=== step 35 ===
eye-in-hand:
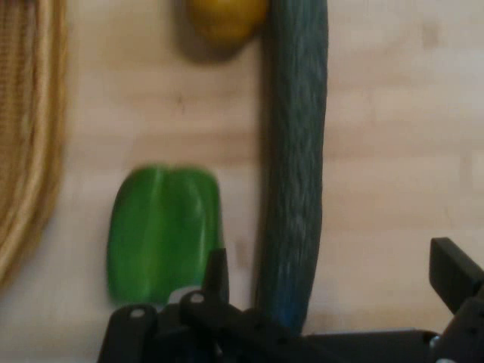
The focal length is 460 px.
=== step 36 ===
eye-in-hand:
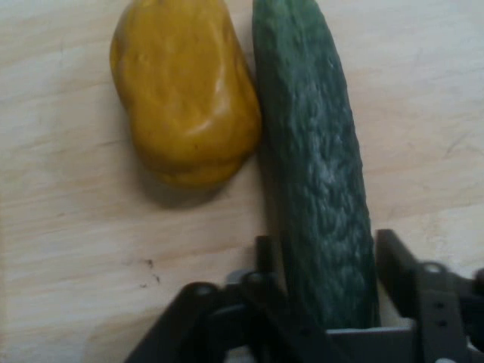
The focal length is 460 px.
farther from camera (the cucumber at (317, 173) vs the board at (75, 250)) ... The board.
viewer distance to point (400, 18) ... 222 mm.
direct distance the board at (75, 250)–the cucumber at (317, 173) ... 123 mm.
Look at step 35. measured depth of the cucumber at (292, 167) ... 273 mm.
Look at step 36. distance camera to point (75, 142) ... 225 mm.
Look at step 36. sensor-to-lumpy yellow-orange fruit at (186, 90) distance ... 173 mm.
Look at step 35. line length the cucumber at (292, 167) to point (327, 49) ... 80 mm.
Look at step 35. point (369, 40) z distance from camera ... 315 mm.
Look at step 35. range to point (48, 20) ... 297 mm.
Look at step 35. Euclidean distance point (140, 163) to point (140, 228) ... 56 mm.
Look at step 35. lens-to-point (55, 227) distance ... 309 mm.
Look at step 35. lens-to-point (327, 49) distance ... 289 mm.
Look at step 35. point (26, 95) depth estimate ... 301 mm.
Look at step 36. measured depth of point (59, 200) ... 222 mm.
